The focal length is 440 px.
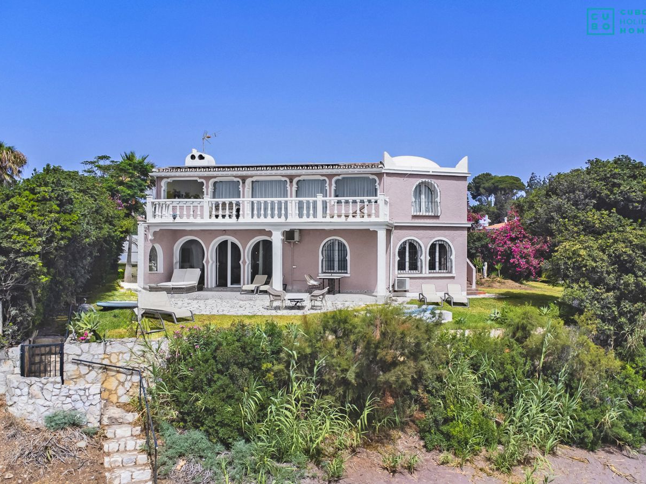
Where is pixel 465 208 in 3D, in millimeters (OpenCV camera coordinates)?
(7180, -1665, 22058)

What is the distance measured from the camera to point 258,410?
391 inches

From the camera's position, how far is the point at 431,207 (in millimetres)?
21925

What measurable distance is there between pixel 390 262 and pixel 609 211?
9188mm

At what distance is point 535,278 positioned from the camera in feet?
94.3

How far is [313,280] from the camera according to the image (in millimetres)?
21026

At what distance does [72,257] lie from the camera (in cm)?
1456

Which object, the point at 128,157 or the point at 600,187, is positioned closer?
the point at 600,187

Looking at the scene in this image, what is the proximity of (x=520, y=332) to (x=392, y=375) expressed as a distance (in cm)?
462

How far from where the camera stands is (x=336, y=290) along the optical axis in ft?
67.6

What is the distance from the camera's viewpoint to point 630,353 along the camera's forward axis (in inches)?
537

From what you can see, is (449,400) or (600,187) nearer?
(449,400)

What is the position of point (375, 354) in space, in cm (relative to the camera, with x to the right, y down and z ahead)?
(122, 263, 1019)

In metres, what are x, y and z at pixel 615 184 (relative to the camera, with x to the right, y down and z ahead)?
(11.82, -2.34, 17.90)

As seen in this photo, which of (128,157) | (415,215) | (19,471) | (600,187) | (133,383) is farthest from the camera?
(128,157)

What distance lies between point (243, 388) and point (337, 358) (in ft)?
7.56

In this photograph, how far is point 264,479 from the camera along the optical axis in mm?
8757

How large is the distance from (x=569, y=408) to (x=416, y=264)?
1109 cm

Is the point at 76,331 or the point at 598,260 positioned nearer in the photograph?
the point at 76,331

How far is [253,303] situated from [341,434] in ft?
29.0

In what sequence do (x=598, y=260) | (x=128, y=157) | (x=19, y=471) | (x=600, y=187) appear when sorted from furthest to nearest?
(x=128, y=157) → (x=600, y=187) → (x=598, y=260) → (x=19, y=471)

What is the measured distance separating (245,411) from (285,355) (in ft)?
4.93

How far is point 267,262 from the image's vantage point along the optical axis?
22129mm
